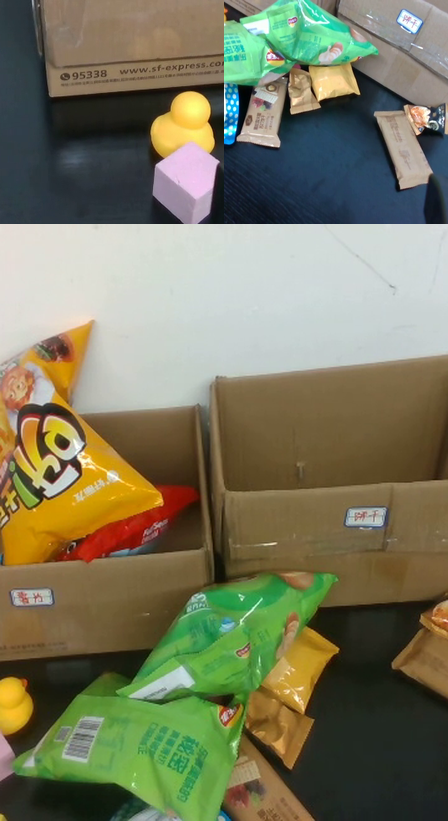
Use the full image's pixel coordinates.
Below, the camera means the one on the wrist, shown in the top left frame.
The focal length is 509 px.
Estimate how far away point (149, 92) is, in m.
0.44
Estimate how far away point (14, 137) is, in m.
0.41
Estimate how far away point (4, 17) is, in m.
0.55
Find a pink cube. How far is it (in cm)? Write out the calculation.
Pixel: (186, 183)
Edges: (165, 208), (212, 156)
Size in the image = sqrt((212 - 165)^2 + (208 - 156)^2) = 70 px
Actual size: about 4.8 cm
Distance = focal length * actual size / size in the image = 509 * 4.8 / 70 = 34.9 cm
